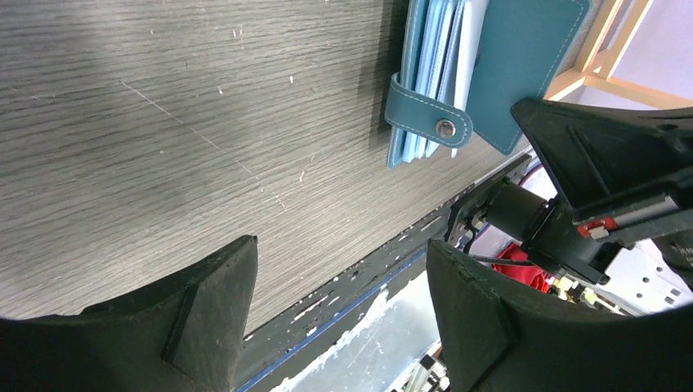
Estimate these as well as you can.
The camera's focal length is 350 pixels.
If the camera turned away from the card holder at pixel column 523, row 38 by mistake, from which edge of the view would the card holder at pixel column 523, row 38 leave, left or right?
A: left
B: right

B

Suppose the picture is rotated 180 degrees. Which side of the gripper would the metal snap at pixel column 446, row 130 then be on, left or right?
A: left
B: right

A

